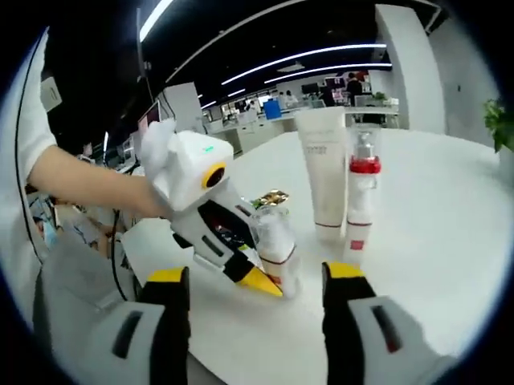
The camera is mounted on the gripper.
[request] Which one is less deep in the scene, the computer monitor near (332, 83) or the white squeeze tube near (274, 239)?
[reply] the white squeeze tube
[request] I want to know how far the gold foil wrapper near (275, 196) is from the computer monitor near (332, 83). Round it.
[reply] 483 centimeters
